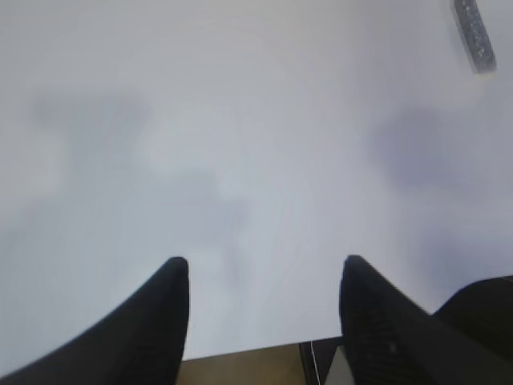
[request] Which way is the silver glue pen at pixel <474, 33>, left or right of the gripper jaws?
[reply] Right, as far as I can tell.
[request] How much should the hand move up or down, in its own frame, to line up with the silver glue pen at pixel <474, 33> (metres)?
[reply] It's 0.068 metres up.
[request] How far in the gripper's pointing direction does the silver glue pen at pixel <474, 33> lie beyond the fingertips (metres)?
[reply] The silver glue pen at pixel <474, 33>: 0.241 metres.
